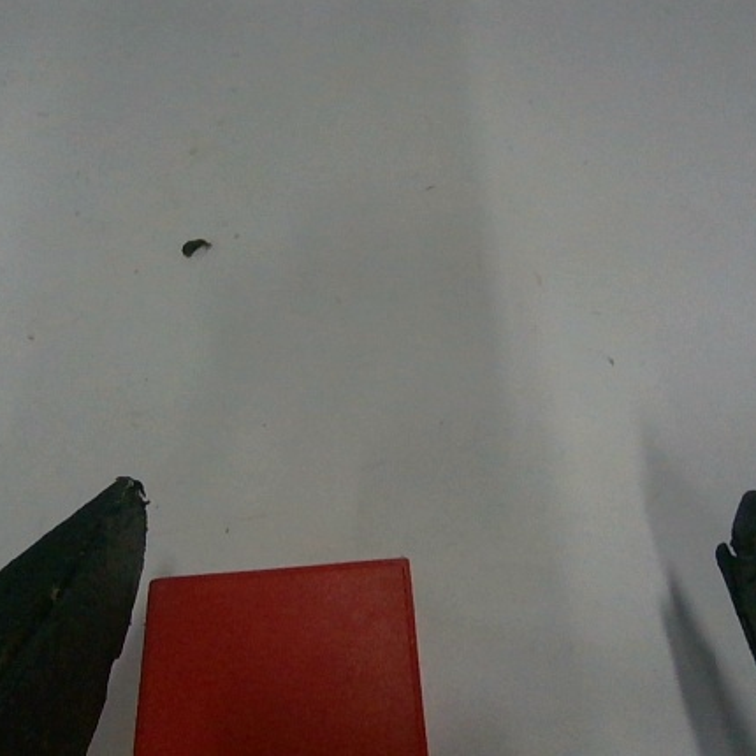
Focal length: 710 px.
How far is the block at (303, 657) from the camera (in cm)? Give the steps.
Physical size ≈ 3.4 cm
Edges: (143, 657), (417, 657)
Size in pixels = 417 - 143 = 274 px
Depth = focal length · physical size / size in pixels = 710 · 3.4 / 274 = 8.8 cm
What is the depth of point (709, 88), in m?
0.189
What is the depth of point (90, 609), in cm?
8.1
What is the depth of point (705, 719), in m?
0.110
